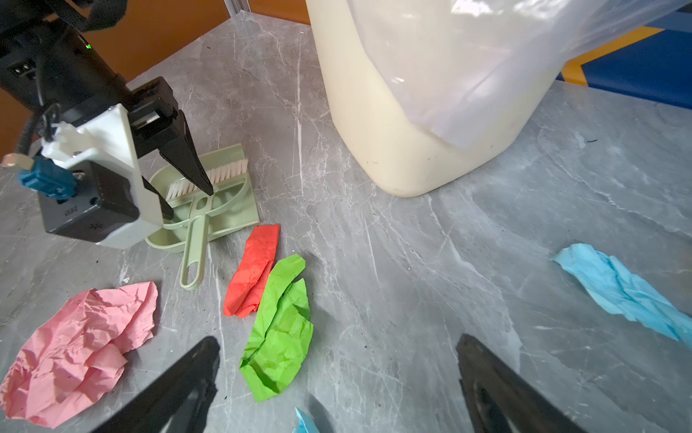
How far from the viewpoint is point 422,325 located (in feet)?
0.655

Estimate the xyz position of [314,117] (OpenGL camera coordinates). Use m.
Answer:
(-0.034, 0.125, -0.357)

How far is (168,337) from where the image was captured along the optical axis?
0.736 ft

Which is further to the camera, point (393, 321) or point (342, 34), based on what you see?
point (393, 321)

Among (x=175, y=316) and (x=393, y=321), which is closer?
(x=393, y=321)

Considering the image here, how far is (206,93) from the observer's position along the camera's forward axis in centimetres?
43.3

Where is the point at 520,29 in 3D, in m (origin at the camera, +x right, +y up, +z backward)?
(0.061, 0.056, -0.081)

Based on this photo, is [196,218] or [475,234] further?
[196,218]

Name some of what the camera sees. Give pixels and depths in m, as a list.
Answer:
- red scrap (254,270): 0.230 m
- green scrap (280,329): 0.199 m
- pink scrap (75,348): 0.202 m

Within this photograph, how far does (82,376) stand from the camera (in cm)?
19.4

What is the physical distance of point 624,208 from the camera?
226 mm

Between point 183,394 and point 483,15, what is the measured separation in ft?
0.496

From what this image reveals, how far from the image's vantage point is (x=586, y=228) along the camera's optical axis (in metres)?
0.221

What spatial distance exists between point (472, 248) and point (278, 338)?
18.7 centimetres

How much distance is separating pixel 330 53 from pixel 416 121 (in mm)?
112

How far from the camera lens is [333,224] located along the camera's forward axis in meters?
0.261

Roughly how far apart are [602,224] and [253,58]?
21.97 inches

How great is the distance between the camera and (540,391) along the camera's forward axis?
0.169 m
